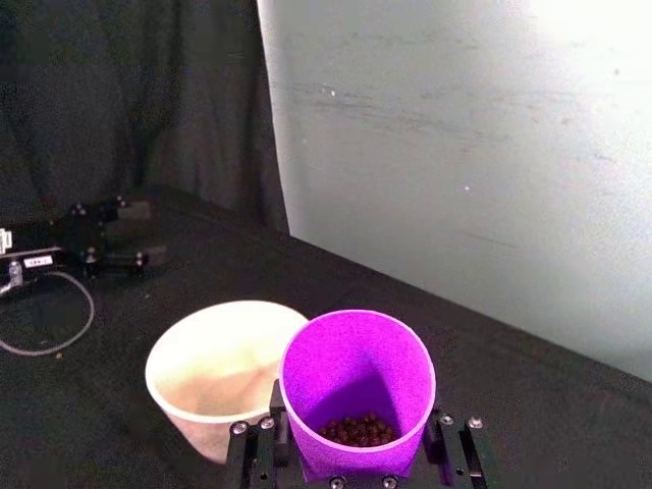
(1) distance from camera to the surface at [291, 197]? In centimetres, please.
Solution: Around 105.9 cm.
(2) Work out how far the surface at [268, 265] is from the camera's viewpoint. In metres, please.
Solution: It's roughly 0.574 m from the lens.
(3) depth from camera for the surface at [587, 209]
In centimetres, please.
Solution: About 62.2 cm from the camera.
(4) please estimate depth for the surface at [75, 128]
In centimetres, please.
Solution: Approximately 76.6 cm.
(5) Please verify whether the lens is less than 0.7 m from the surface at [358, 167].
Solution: No
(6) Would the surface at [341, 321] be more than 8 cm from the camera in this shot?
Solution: Yes
